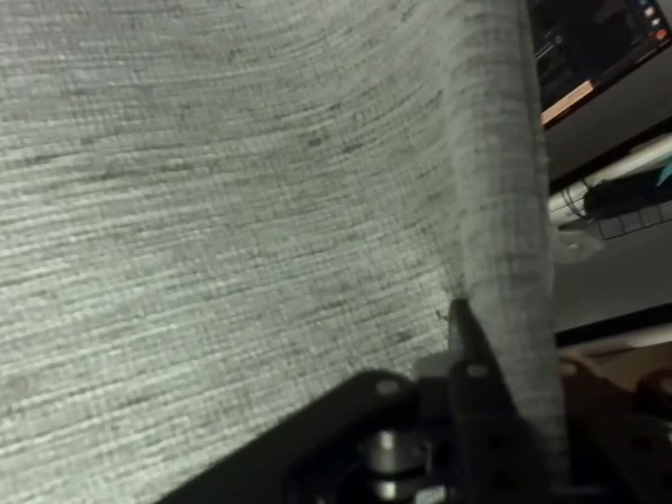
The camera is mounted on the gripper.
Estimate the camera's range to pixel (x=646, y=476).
It's roughly 8.8 centimeters from the lens.
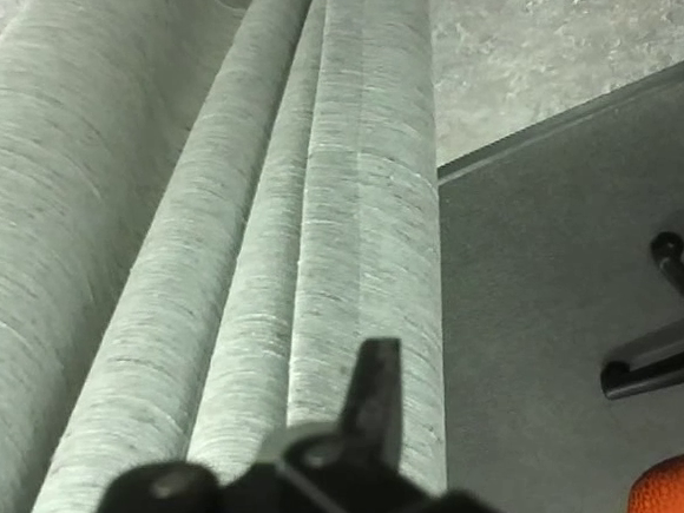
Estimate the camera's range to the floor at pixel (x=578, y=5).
It's roughly 138.2 centimeters from the lens.
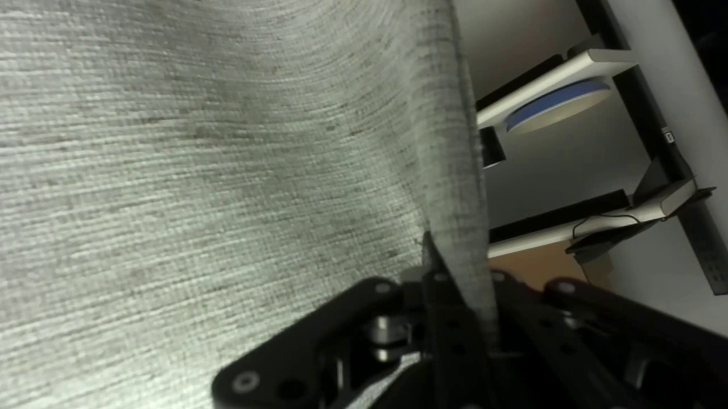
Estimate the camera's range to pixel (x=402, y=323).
It's roughly 12.2 centimeters from the lens.
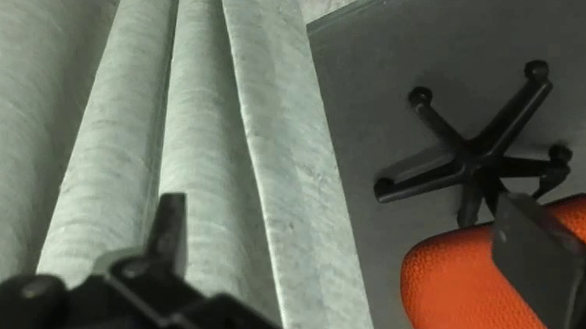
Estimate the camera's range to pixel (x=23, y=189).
It's roughly 34.0 centimeters from the lens.
